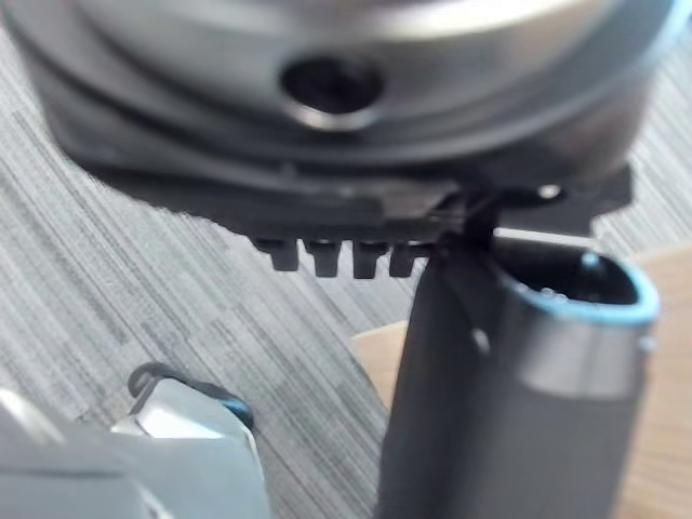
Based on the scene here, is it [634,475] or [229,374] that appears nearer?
[634,475]

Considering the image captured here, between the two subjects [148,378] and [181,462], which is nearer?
[181,462]

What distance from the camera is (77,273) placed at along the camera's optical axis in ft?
1.655

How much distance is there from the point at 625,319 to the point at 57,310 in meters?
0.671

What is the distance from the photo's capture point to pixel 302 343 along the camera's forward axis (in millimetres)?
597

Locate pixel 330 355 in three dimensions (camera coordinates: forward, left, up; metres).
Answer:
(0.611, 0.057, -0.148)

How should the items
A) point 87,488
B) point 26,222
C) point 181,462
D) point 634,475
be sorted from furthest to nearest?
point 26,222 > point 634,475 > point 181,462 > point 87,488

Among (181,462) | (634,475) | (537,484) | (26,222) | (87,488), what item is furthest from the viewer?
(26,222)

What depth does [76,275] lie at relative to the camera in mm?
504

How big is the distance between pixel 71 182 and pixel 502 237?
27.30 inches

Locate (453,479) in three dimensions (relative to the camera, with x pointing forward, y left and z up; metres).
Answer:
(0.047, -0.014, -0.030)

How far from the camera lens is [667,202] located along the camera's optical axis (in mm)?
962

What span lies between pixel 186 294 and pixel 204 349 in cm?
9.9

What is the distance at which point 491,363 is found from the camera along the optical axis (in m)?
0.045

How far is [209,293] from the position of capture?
1.842ft

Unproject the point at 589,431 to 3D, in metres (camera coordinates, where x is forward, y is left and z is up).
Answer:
(0.040, -0.029, -0.019)

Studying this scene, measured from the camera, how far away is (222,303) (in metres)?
0.565

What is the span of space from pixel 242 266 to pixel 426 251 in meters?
0.535

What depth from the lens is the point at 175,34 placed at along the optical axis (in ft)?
0.123

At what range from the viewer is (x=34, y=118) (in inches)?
20.24

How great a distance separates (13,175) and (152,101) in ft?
2.307

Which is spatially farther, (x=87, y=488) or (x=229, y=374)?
(x=229, y=374)

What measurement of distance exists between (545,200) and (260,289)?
0.576 meters
